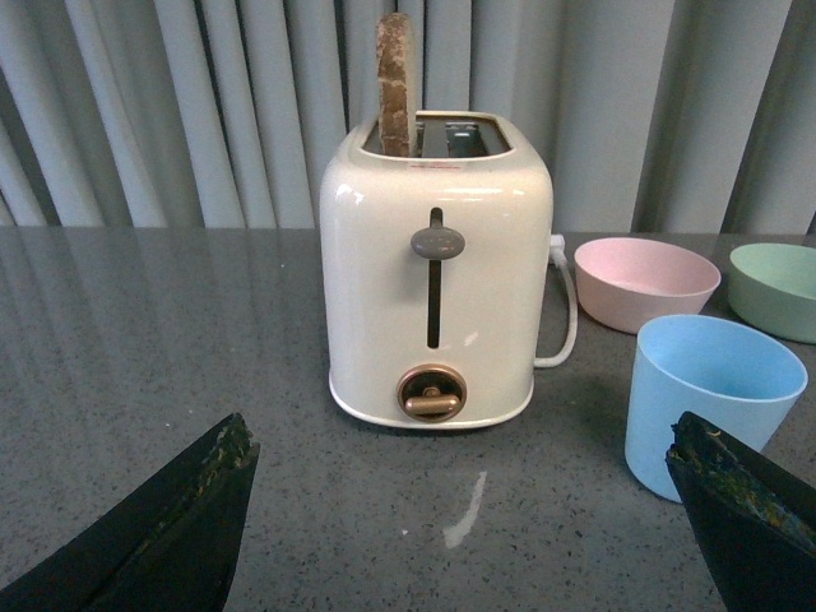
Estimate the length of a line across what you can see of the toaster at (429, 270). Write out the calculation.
Actual size ≈ 11.7 cm
Edges: (323, 270), (546, 270)
Size in the image = 546 − 323 = 223 px
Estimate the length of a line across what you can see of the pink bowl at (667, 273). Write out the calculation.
Actual size ≈ 10.5 cm
Edges: (578, 285), (717, 285)
Size in the image = 717 − 578 = 139 px
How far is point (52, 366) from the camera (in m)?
0.375
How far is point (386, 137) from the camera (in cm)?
30.1
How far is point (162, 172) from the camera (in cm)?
60.7
